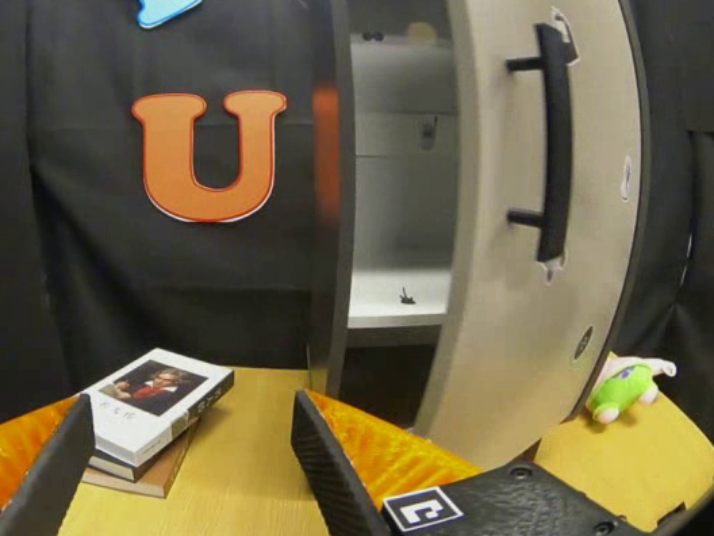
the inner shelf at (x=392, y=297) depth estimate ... 47.7 cm
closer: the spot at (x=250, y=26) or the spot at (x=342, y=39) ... the spot at (x=342, y=39)
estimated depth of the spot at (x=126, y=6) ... 65.4 cm
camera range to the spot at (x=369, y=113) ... 62.4 cm
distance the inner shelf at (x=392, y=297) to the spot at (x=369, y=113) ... 33.2 cm
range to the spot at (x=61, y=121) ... 68.0 cm
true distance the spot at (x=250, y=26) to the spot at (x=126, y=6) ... 28.5 cm
